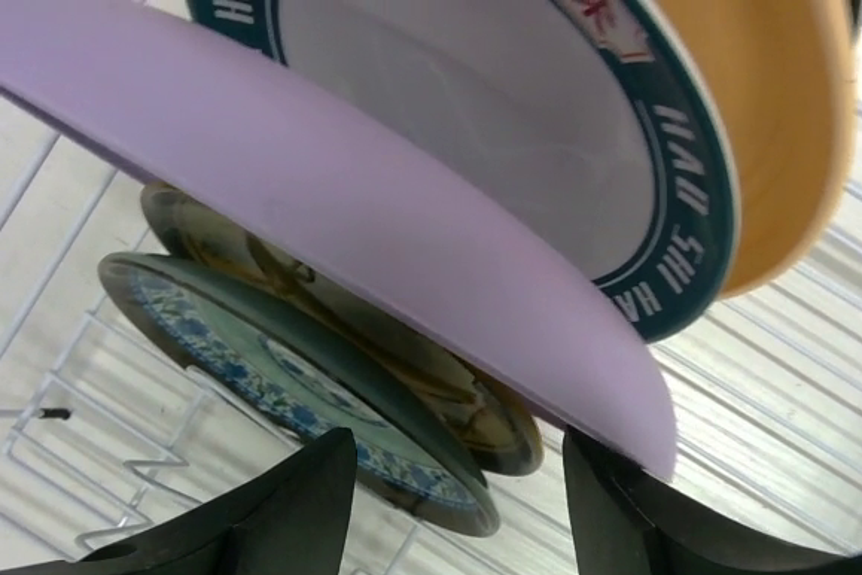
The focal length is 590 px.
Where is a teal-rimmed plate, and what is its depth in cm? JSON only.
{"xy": [292, 346], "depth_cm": 13.5}
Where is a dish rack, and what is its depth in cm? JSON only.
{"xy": [812, 386], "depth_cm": 27.6}
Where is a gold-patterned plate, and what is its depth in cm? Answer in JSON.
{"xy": [481, 410], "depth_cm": 16.6}
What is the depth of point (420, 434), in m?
0.144
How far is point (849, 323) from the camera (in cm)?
27.7
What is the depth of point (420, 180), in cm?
8.7
